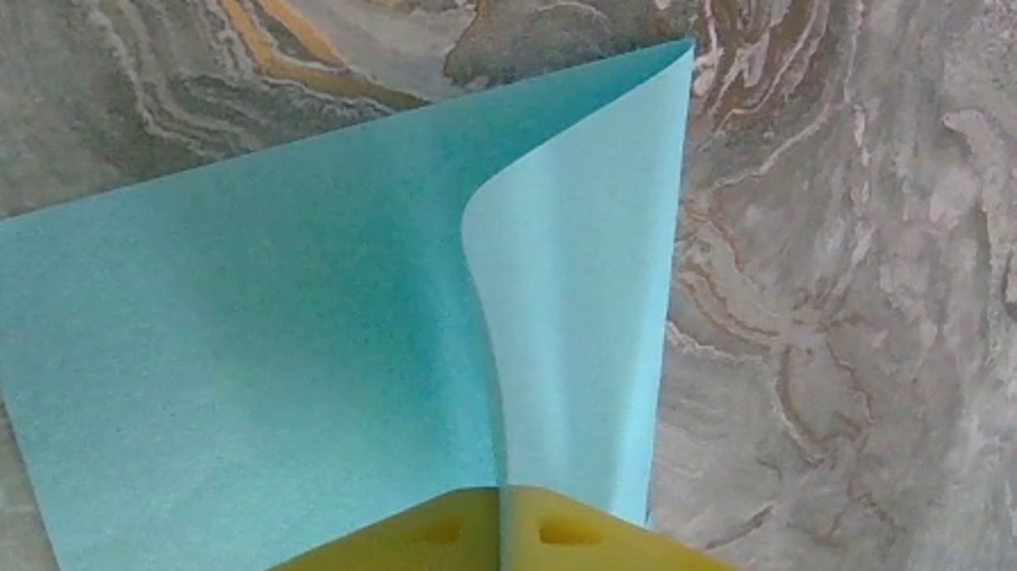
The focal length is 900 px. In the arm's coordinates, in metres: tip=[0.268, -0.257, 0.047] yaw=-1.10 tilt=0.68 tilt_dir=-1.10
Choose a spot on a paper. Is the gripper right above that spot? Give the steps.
Paper: at (269, 342)
Where the gripper would land: (354, 406)
Gap right in the picture ≈ -0.009 m
Gap up in the picture ≈ 0.013 m
Picture right, in the arm's axes = (cos(yaw), sin(yaw)) = (cos(-1.10), sin(-1.10)) = (0.454, -0.891)
Picture up, in the arm's axes = (-sin(yaw), cos(yaw)) = (0.891, 0.454)
Move = gap right × picture right + gap up × picture up = -0.009 × (0.454, -0.891) + 0.013 × (0.891, 0.454) = (0.007, 0.014) m
New position = tip + move = (0.268, -0.257) + (0.007, 0.014) = (0.275, -0.243) m
Distance to move = √(0.007² + 0.014²) = 0.016 m
Lined up (within 0.02 m)? 0.016 < 0.02, so yes
